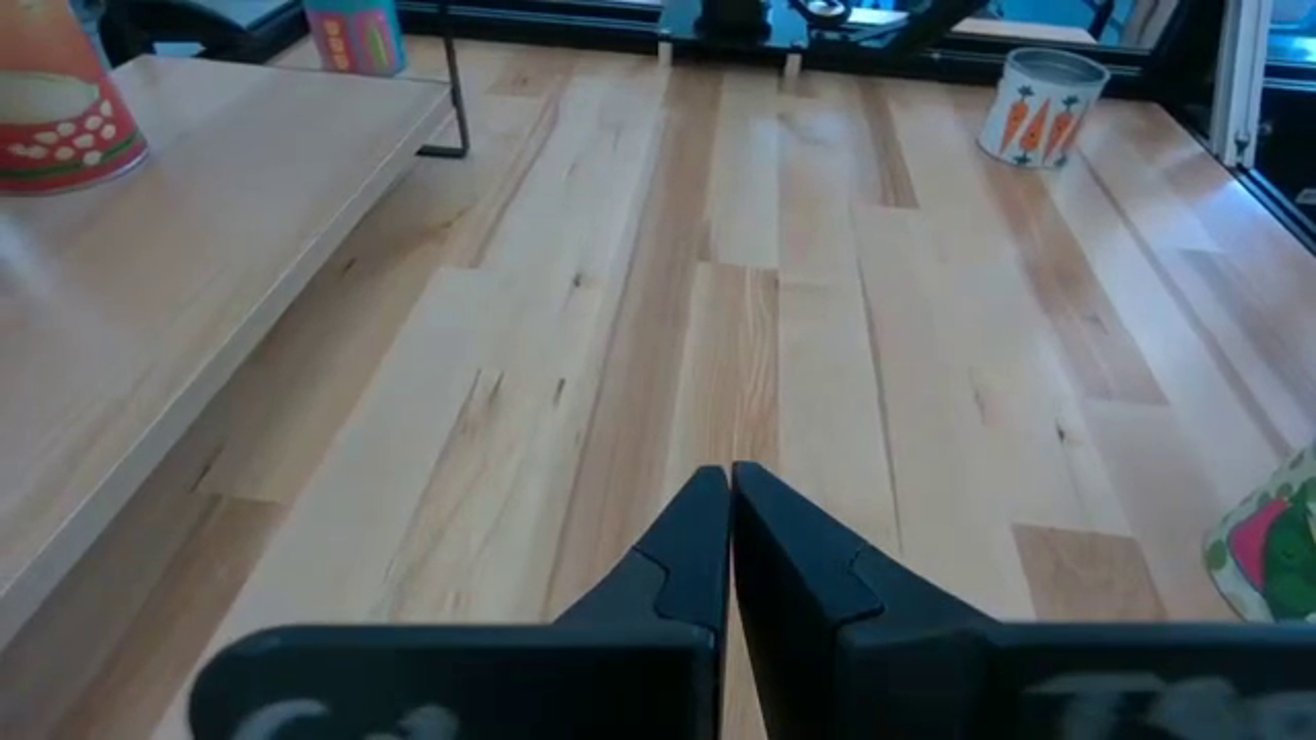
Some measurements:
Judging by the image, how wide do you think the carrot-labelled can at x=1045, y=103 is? Approx. 5.6 cm
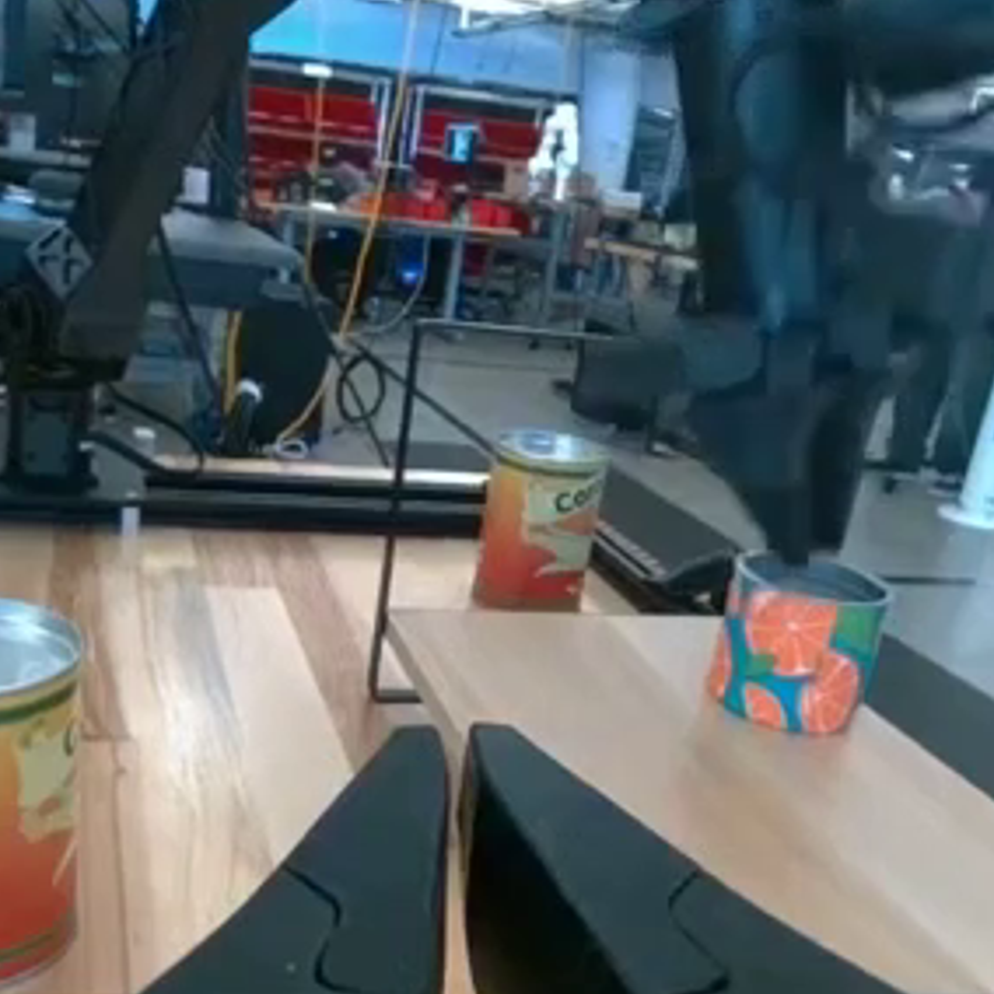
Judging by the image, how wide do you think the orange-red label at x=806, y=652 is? Approx. 5.7 cm
